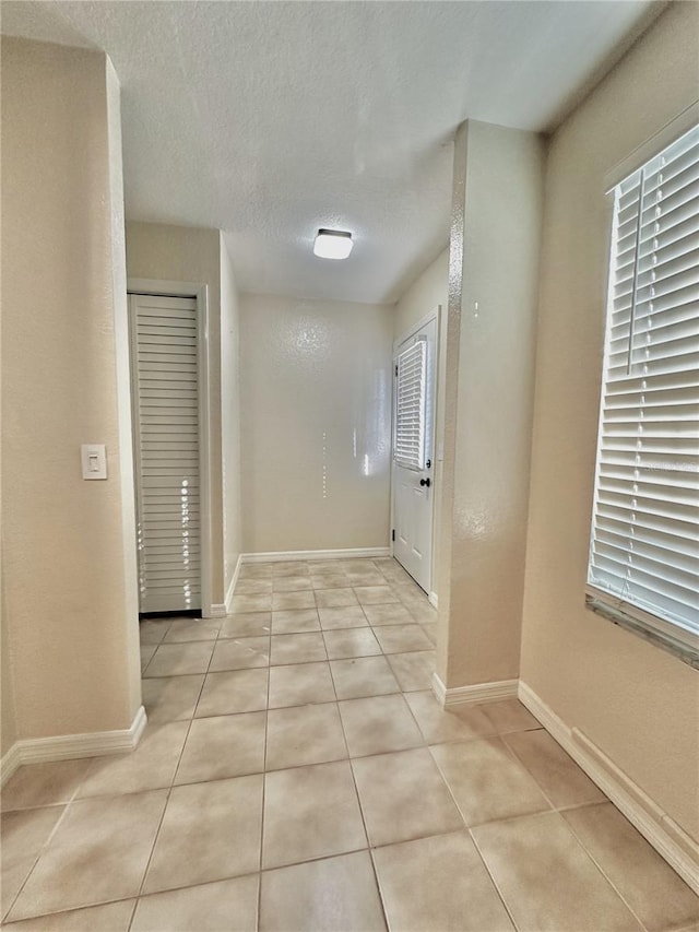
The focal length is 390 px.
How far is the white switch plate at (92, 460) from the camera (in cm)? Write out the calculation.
Edge pixels: (94, 444), (94, 480)
Real size ≈ 13.3 cm
Size in the image = 480 − 444 = 36 px
Distance = focal length × real size ÷ size in the image = 390 × 13.3 ÷ 36 = 144.1 cm
